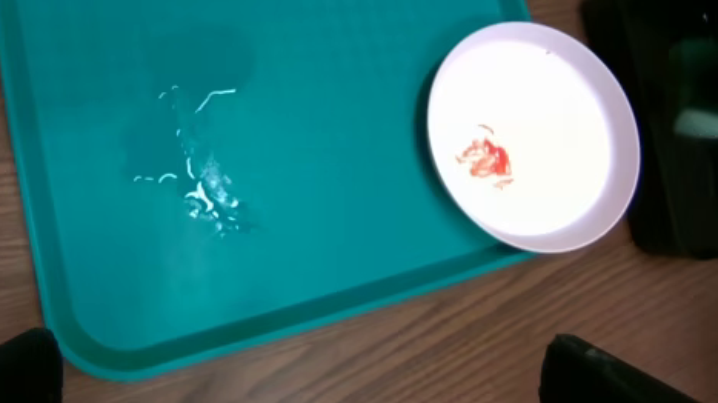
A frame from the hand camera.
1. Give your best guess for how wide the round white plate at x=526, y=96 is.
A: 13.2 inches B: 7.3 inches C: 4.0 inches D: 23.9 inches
B
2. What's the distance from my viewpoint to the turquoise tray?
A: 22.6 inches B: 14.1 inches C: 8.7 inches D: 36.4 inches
B
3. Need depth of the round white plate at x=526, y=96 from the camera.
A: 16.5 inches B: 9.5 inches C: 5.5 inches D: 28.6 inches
A
